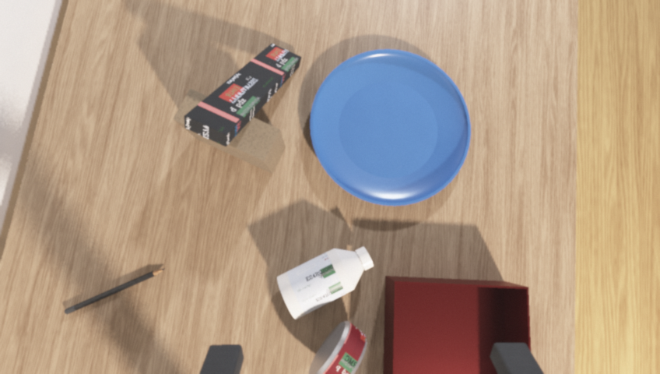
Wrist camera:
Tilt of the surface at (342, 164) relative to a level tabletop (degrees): 18
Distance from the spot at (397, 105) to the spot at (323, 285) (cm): 29.8
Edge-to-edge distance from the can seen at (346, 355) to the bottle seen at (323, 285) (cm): 3.2
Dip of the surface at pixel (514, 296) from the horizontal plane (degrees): 90
